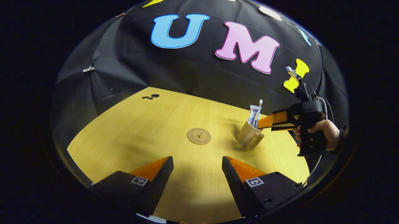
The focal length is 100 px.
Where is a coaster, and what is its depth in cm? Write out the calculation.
Pixel: (199, 136)
Endpoints: (187, 136), (211, 136)
Size in pixels = 211 - 187 = 24 px
Real size ≈ 9.0 cm
Distance = focal length · real size / size in pixels = 100 · 9.0 / 24 = 37.5 cm
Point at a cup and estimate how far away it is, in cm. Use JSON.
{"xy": [249, 135], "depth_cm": 34.4}
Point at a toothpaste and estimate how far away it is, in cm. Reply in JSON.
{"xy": [253, 113], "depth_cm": 36.0}
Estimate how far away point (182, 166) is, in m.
0.242
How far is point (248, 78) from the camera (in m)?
0.518
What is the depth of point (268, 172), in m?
0.245
